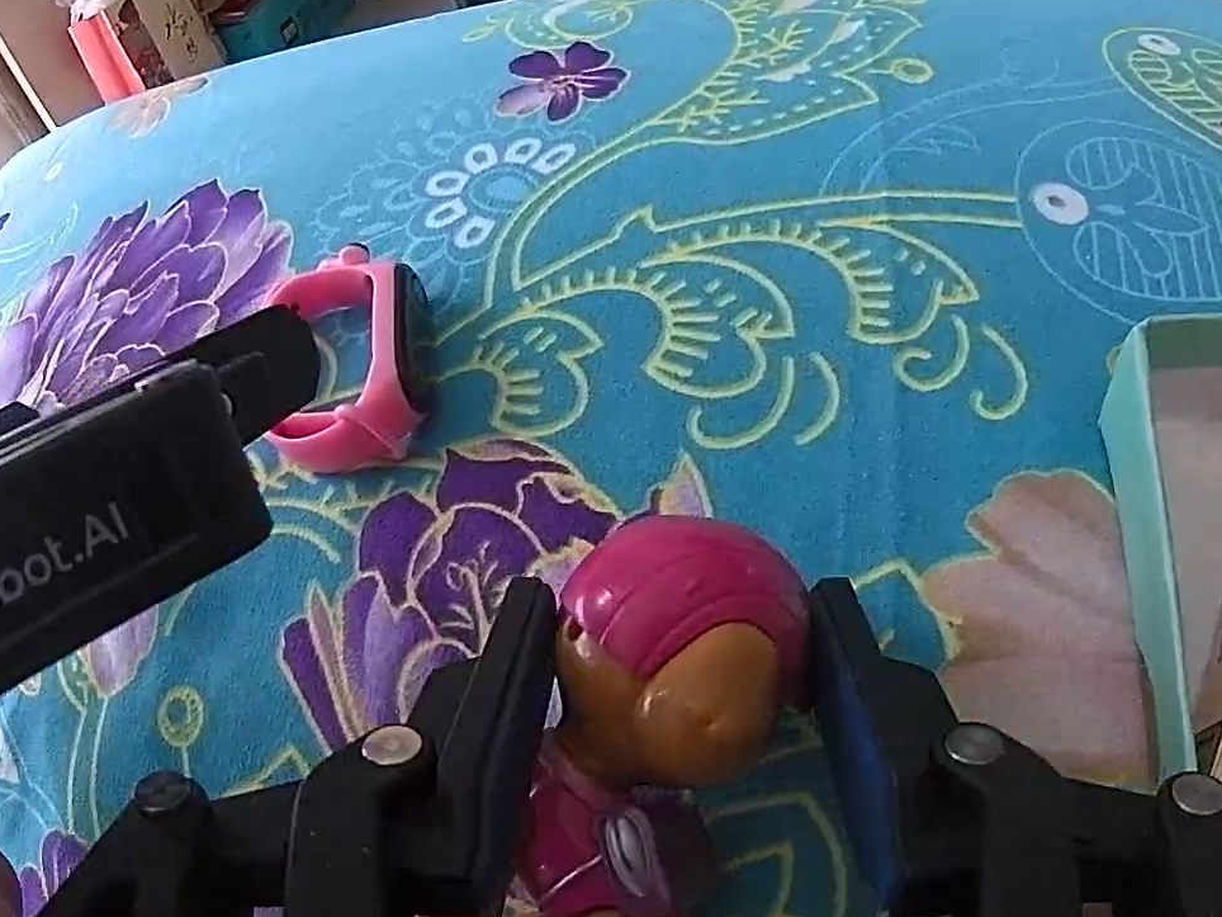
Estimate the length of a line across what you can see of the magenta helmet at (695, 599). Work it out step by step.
Actual size ≈ 3.3 cm
Edge pixels: (569, 580), (805, 617)
Size in the image = √((805 - 569)² + (617 - 580)²) = 239 px
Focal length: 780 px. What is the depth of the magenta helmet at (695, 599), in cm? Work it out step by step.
Distance = focal length · actual size / size in the image = 780 · 3.3 / 239 = 10.8 cm
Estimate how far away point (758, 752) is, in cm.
9.6
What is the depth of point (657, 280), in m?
0.183
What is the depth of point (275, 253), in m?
0.219
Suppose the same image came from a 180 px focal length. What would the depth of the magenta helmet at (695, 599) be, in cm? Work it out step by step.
Distance = focal length · actual size / size in the image = 180 · 3.3 / 239 = 2.5 cm
